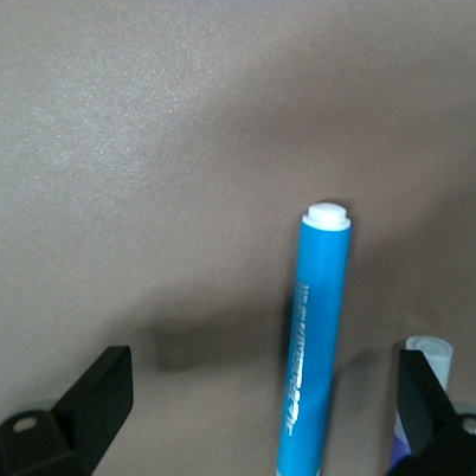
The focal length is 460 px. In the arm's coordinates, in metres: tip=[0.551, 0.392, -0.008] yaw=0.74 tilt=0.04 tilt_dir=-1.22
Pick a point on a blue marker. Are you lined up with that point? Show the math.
Blue marker: at (315, 340)
Where the gripper would land: (269, 360)
Offset right in the image ≈ 0.016 m
Offset up in the image ≈ 0.012 m
Image right, in the arm's axes = (cos(yaw), sin(yaw)) = (cos(0.74), sin(0.74)) = (0.738, 0.674)
Image up, in the arm's axes = (-sin(yaw), cos(yaw)) = (-0.674, 0.738)
Move = offset right * image right + offset up * image up = 0.016 * (0.738, 0.674) + 0.012 * (-0.674, 0.738) = (0.004, 0.020) m
New position = tip + move = (0.551, 0.392) + (0.004, 0.020) = (0.555, 0.412) m
Distance to move = sqrt(0.004^2 + 0.020^2) = 0.02040 m
Lined up (within 0.02 m)? 0.02040 >= 0.02, so no
